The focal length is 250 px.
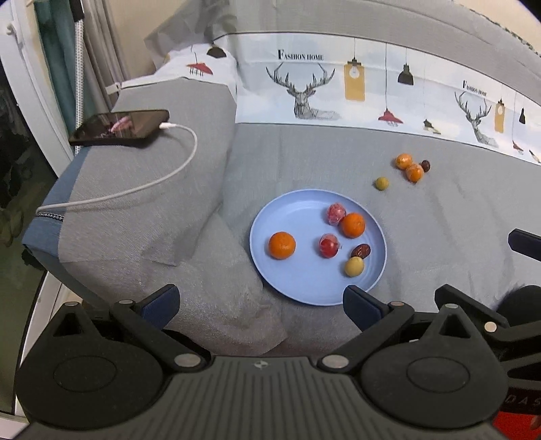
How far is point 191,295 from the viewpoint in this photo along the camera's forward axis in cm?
23.2

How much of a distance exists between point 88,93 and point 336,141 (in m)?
0.80

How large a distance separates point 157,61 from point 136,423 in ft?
2.92

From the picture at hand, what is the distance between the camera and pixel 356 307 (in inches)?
4.71

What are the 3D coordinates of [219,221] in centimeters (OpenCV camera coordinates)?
(-6.7, -0.7, 37.5)

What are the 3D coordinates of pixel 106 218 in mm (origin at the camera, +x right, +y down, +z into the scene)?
(-157, -8, 217)

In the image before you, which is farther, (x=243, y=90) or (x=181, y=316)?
(x=243, y=90)

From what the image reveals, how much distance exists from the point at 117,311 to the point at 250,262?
0.25 meters

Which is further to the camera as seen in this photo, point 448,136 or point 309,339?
point 448,136

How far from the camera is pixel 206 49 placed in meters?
0.55

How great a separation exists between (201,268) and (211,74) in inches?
17.51

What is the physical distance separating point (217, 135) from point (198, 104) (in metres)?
0.08

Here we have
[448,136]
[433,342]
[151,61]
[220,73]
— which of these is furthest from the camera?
[151,61]

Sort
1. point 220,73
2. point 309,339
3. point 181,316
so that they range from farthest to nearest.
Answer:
point 220,73, point 309,339, point 181,316

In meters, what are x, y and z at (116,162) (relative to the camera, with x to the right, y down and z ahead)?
(-0.179, -0.077, 0.261)

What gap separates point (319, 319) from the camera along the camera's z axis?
30.0 centimetres

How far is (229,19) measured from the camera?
50.1 cm

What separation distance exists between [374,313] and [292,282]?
0.751 ft

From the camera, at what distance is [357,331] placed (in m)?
0.29

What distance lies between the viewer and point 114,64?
2.236ft

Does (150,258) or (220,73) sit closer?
(150,258)

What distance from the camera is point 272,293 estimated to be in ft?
1.03

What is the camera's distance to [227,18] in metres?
0.50
